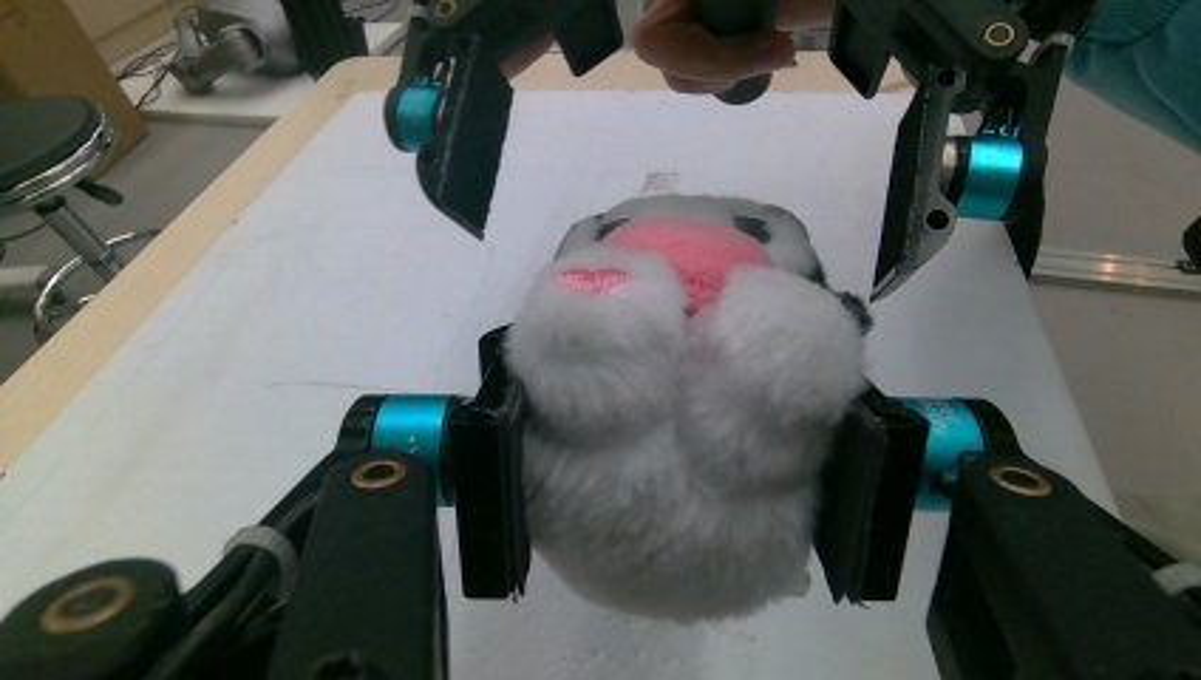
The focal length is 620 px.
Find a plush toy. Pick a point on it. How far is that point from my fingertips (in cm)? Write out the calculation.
Where the fingertips would meet: pixel (653, 380), depth: about 11.4 cm
Plush toy: pixel (686, 335), depth: about 8.5 cm
Forward = object depth - fingertip depth = 8.5 - 11.4 = -2.9 cm
Right of the fingertips: about 0.2 cm
Down from the fingertips: about -0.8 cm
Straight-line distance = sqrt(forward^2 + right^2 + down^2) = sqrt((-2.9)^2 + 0.2^2 + (-0.8)^2) = 3.0 cm
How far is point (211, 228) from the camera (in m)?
0.468
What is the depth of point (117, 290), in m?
0.428
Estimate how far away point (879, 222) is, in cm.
37.7
